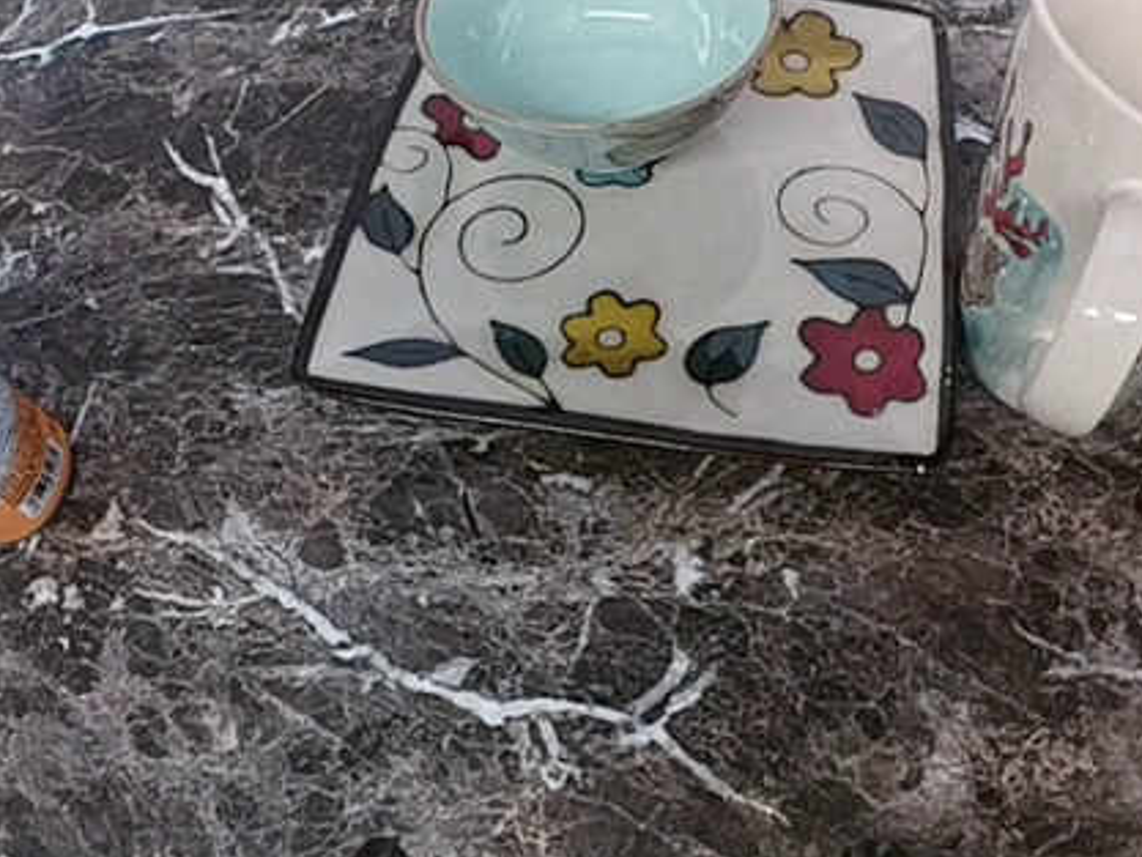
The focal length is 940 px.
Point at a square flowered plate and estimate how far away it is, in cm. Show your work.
Location: (743, 291)
Edge pixels: (361, 180), (947, 241)
Apparent size = √((947 - 361)² + (241 - 180)²) = 589 px
True size ≈ 20.8 cm
Distance = focal length · true size / apparent size = 940 · 20.8 / 589 = 33.2 cm
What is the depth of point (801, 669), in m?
0.26
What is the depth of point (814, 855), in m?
0.23
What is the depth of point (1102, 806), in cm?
23.2
